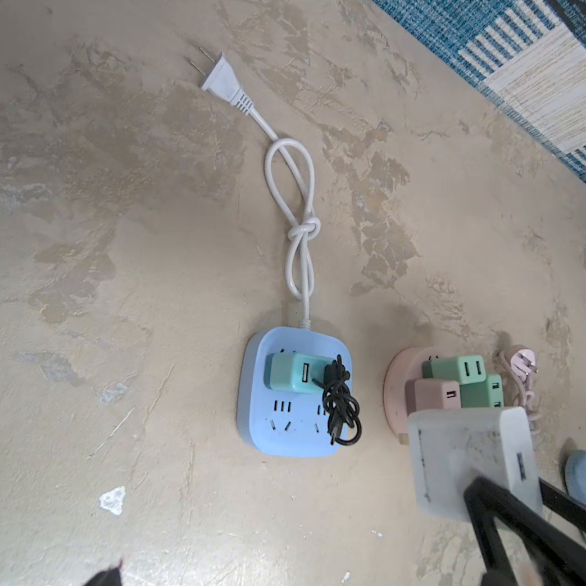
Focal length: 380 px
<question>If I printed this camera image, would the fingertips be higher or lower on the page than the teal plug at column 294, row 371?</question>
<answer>lower</answer>
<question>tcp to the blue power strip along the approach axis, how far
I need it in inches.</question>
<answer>7.3 inches</answer>
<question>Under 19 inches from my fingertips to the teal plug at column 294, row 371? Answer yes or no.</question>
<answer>yes</answer>
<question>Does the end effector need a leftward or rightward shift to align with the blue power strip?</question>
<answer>left</answer>
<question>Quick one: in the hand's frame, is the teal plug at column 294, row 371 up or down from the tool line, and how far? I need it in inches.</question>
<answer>down 3.0 inches</answer>
